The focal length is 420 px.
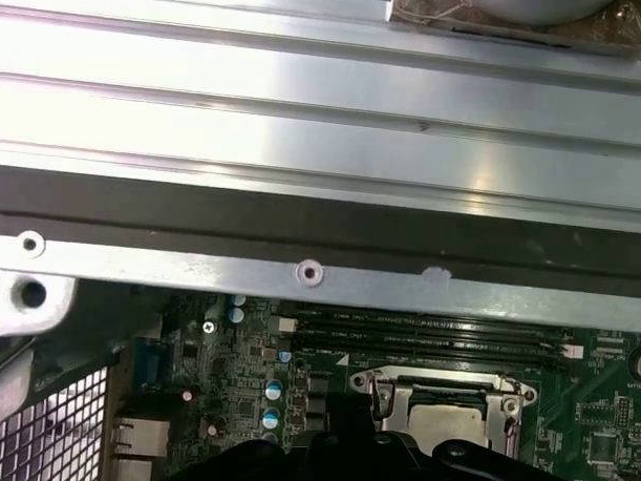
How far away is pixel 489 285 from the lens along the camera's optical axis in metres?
0.08

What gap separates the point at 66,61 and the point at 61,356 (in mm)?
209

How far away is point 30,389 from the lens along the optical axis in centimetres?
9.0

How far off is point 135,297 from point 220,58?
171 millimetres

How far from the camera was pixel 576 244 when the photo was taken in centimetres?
7.5

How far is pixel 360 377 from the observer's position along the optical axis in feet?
0.72

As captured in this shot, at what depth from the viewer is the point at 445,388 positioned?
0.22 metres

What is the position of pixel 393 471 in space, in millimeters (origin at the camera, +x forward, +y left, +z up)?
(97, -17, -55)

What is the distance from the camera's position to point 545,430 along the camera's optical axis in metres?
0.22

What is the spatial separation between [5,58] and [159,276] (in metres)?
0.26

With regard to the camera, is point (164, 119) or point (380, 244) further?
point (164, 119)

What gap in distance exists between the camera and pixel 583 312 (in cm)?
7.6

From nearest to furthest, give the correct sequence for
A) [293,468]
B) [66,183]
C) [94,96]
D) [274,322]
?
1. [66,183]
2. [293,468]
3. [274,322]
4. [94,96]

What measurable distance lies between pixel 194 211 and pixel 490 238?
0.174 feet

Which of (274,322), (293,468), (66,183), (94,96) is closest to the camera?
(66,183)

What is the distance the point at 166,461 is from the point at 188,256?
0.18m

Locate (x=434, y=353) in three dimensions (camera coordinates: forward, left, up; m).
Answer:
(0.223, -0.061, -0.061)

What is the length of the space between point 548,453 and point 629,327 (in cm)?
19.1

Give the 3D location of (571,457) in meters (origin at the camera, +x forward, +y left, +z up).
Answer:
(0.224, -0.138, -0.119)

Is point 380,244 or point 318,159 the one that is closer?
point 380,244

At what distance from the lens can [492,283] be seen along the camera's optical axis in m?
0.08

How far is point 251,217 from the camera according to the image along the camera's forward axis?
0.07m

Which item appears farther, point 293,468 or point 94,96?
point 94,96
